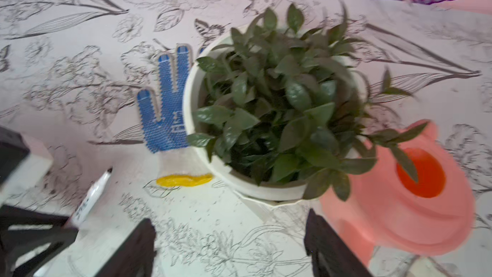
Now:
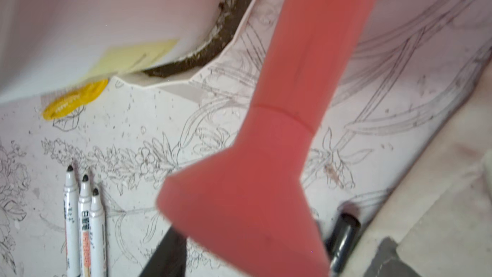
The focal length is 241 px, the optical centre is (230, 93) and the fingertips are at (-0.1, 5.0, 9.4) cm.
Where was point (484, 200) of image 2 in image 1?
out of view
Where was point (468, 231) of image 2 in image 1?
out of view
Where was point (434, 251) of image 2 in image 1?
out of view
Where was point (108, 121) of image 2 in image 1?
[193, 204]
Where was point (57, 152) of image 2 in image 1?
[133, 208]
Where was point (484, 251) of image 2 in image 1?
out of view
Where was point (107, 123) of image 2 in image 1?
[191, 205]
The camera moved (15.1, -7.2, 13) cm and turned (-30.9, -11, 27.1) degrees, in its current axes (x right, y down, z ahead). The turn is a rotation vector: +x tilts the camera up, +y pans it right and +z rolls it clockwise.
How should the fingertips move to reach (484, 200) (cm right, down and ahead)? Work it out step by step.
Same point in image 1: out of view, so can't triangulate
Estimated depth ≈ 12.6 cm
Right of the camera ≈ 13.3 cm
Down from the camera ≈ 5.2 cm
From the fingertips = (right, down, depth) − fingertips = (13.3, 5.2, 12.6) − (-0.1, 5.0, 9.4) = (13.4, 0.2, 3.2) cm
Between the fingers? no
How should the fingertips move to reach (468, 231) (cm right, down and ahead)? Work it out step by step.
Same point in image 1: out of view, so can't triangulate
Estimated depth ≈ 13.1 cm
Right of the camera ≈ 13.0 cm
Down from the camera ≈ 7.0 cm
From the fingertips = (right, down, depth) − fingertips = (13.0, 7.0, 13.1) − (-0.1, 5.0, 9.4) = (13.1, 2.0, 3.7) cm
Between the fingers? no
